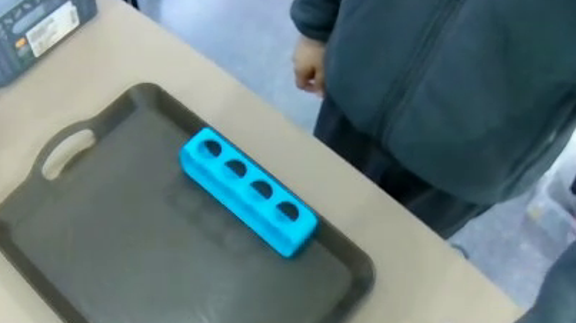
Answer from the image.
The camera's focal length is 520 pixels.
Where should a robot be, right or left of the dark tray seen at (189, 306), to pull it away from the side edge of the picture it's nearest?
right

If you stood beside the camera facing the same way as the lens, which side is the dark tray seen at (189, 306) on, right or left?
left

